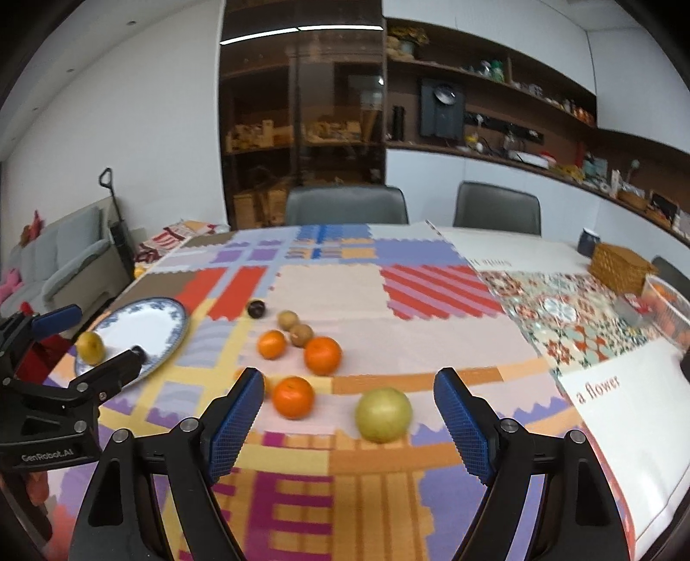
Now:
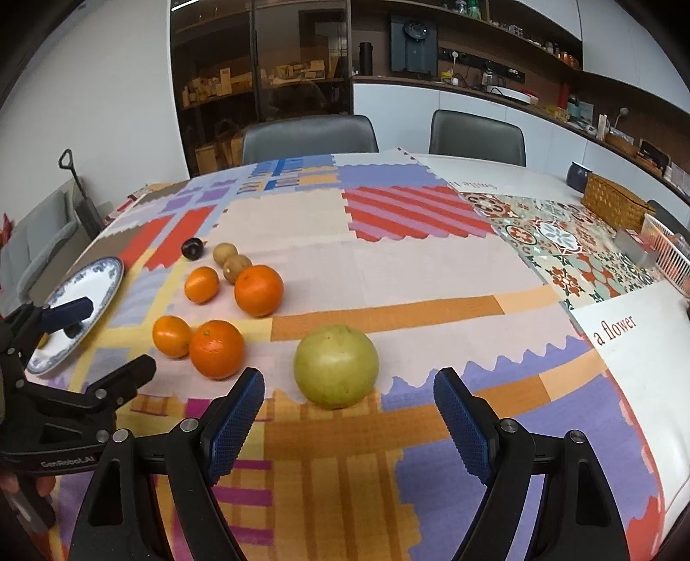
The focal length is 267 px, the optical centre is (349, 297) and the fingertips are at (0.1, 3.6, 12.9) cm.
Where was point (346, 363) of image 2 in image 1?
[392, 412]
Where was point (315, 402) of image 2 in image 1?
[368, 438]
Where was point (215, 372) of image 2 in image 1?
[293, 414]
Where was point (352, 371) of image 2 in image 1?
[396, 417]
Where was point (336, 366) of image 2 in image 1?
[386, 414]
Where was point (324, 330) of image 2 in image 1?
[379, 391]
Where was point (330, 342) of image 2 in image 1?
[384, 399]
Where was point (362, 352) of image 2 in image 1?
[403, 405]
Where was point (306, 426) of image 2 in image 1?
[359, 454]
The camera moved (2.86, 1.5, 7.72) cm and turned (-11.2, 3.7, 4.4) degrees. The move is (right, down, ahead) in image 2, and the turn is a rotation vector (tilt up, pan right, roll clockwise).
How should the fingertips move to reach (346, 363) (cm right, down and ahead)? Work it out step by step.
Match in image 1: (392, 412)
Lens distortion: too large to triangulate
Depth by eye ≈ 13.1 cm
Right of the camera = (x - centre x) * depth / focal length = (346 - 349) * 13.1 / 267 = -0.1 cm
Down from the camera = (y - centre y) * depth / focal length = (363 - 297) * 13.1 / 267 = 3.2 cm
Offset = (right, down, depth) - fingertips = (-0.1, 3.2, 13.1) - (0.1, 3.6, 12.9) = (-0.2, -0.4, 0.2) cm
Would the fingertips close on that exact spot? yes
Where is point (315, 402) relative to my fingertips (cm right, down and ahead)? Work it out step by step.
Match in image 1: (368, 438)
Lens distortion: too large to triangulate
Depth by eye ≈ 14.0 cm
Right of the camera ≈ -1.9 cm
Down from the camera ≈ 5.9 cm
Offset = (right, down, depth) - fingertips = (-1.9, 5.9, 14.0) - (0.1, 3.6, 12.9) = (-2.0, 2.3, 1.1) cm
Would the fingertips close on that exact spot? no
